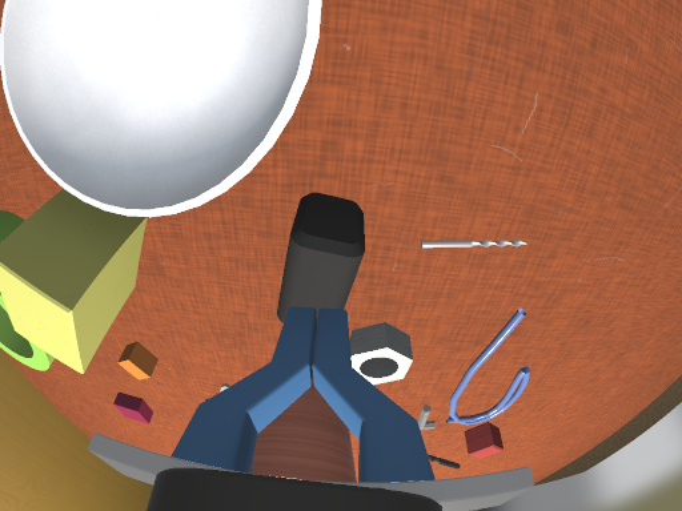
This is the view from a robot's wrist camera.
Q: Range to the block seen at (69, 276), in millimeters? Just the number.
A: 89
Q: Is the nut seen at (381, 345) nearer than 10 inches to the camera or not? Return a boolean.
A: True
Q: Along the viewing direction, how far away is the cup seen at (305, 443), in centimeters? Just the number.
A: 14.3
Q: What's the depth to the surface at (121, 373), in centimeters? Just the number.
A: 22.7
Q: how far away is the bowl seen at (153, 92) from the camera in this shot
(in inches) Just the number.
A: 3.8
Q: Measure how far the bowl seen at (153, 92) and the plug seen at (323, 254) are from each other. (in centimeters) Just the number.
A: 8.6
